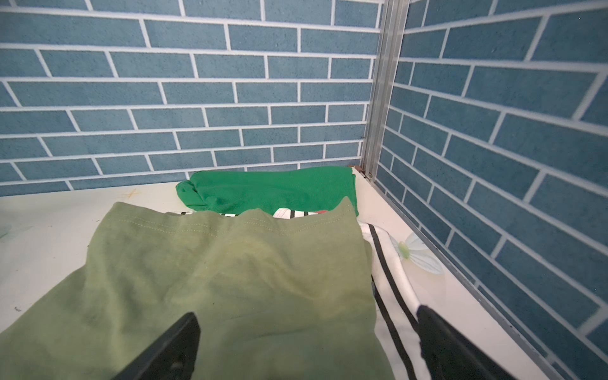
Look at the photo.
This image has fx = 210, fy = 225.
How far apart are the jaw tips and the olive cloth @ (271, 280)? -> Approximately 85 mm.
